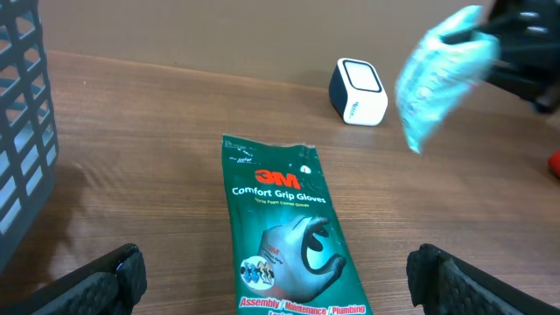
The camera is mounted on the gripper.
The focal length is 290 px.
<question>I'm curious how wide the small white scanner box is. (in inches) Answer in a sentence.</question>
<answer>My estimate is 4.5 in.</answer>
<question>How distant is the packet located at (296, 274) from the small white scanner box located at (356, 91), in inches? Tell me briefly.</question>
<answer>Just about 14.9 in.</answer>
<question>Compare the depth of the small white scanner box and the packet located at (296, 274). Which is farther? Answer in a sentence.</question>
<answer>The more distant is the small white scanner box.</answer>
